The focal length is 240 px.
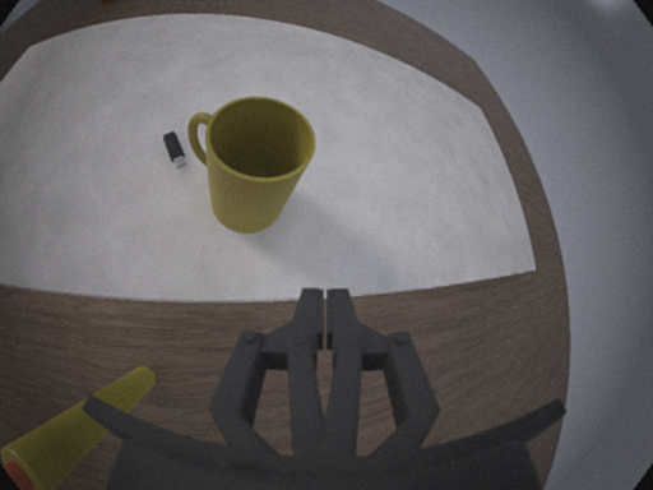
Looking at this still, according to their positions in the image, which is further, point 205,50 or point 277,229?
point 205,50

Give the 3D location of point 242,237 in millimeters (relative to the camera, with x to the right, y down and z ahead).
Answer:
(-88, -7, 246)

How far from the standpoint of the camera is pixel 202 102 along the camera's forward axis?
0.27m

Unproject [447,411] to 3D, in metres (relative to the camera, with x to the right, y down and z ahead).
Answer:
(0.698, 0.964, 1.062)

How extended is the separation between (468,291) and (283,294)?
4.796 ft

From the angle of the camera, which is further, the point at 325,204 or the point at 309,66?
the point at 309,66

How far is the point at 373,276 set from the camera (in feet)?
0.96

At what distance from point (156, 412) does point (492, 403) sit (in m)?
2.03

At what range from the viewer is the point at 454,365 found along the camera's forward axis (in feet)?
3.80

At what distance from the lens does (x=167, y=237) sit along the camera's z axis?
0.703 feet

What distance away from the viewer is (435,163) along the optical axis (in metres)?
0.41

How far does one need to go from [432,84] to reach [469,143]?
205 millimetres

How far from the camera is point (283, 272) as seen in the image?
0.25m

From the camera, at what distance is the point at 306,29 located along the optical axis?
0.40m

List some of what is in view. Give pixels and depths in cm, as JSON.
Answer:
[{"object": "mug", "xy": [256, 152], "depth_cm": 23.8}, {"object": "USB stick", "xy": [174, 149], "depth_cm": 23.0}]

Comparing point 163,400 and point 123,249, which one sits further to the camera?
point 163,400

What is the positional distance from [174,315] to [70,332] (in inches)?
19.70

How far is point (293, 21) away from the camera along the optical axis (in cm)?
149.6
